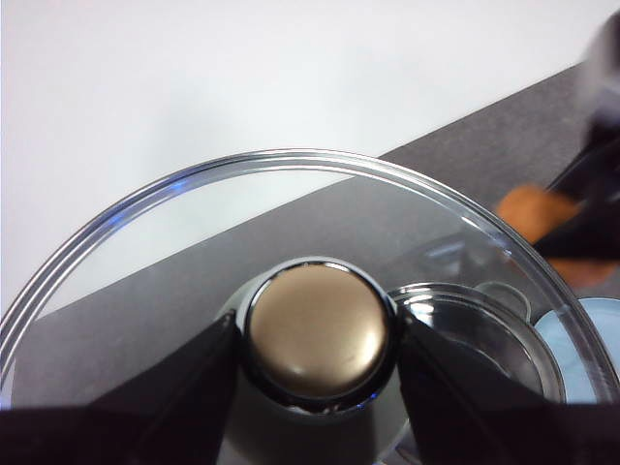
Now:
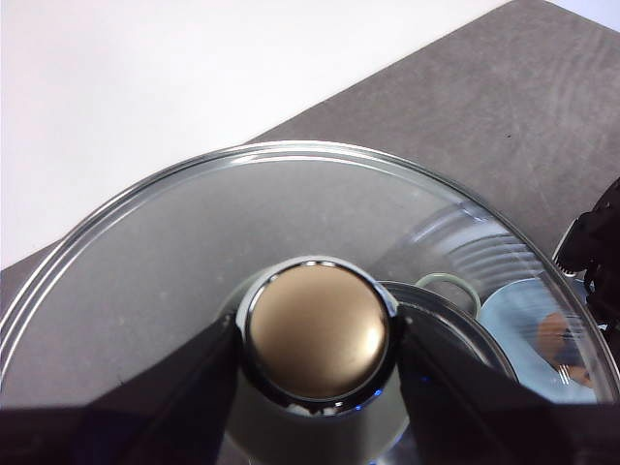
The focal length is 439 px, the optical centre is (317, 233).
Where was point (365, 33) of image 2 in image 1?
[443, 88]
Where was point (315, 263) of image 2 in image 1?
moved
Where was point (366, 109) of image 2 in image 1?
[441, 153]
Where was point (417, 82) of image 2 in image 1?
[489, 131]
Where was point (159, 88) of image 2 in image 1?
[270, 128]
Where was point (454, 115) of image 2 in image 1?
[523, 159]
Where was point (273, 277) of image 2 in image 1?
moved
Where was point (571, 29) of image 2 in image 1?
out of view
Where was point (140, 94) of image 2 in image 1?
[256, 132]
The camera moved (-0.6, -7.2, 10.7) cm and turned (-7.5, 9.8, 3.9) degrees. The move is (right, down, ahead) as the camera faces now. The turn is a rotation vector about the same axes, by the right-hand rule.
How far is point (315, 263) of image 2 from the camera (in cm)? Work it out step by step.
Match in image 1: it moved, so can't triangulate
Depth ≈ 11.6 cm
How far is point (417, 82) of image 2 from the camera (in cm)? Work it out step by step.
Match in image 1: (489, 131)
Lens distortion: small
Corrected for the turn = (489, 131) rotated by (7.5, -9.8, -3.9) degrees = (403, 66)
Disparity in y = 66 − 82 = -16 px
Pixels from centre = 66 − 233 = -167 px
Depth = (focal length × move down − pixels from centre × move ahead) / disparity = (439 × (-7.2) − (-167) × 10.7) / (-16) = (-3160.8 − (-1786.9)) / (-16) = -1373.9 / (-16) = 85.9 cm
